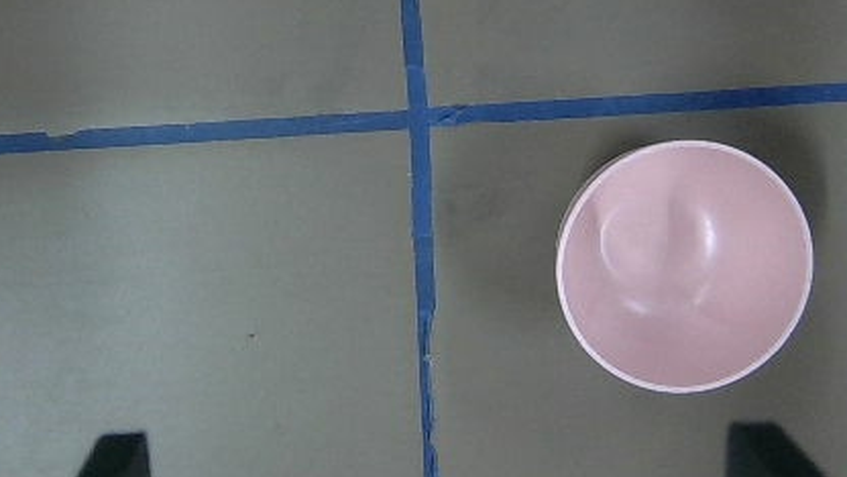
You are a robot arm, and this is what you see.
The true width of the bowl at (687,237) is 0.116 metres.
